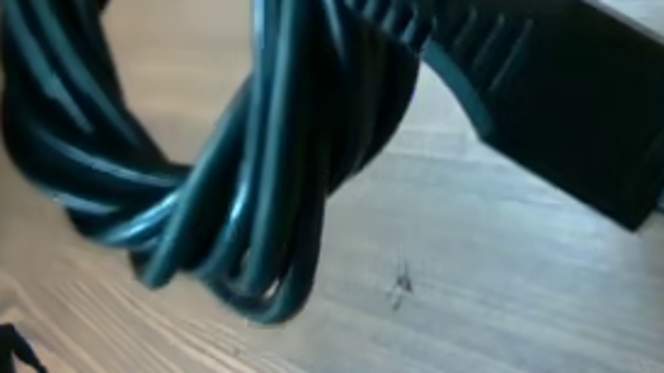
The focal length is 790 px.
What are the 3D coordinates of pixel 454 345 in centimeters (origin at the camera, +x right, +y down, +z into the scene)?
(5.2, 6.6, 34.1)

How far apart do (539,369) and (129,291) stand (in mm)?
358

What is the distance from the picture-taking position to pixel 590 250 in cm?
29.0

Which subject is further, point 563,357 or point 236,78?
point 236,78

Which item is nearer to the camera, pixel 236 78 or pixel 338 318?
pixel 338 318

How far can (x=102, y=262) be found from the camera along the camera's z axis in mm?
627

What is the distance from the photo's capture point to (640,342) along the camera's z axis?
27.5cm

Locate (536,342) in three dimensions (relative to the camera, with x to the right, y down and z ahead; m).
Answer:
(0.079, 0.059, 0.308)

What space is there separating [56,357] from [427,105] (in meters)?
0.470

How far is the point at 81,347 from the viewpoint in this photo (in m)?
0.653

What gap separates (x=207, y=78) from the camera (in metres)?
0.508

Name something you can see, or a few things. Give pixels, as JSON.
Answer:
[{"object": "coil", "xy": [243, 25]}, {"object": "black USB plug", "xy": [607, 122]}]

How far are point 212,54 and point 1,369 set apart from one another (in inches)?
16.84

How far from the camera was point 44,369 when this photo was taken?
0.712 metres

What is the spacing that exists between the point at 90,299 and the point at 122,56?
193mm

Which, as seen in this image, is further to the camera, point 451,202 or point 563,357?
point 451,202

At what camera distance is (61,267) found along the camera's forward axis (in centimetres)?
69.0

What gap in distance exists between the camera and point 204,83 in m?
0.511
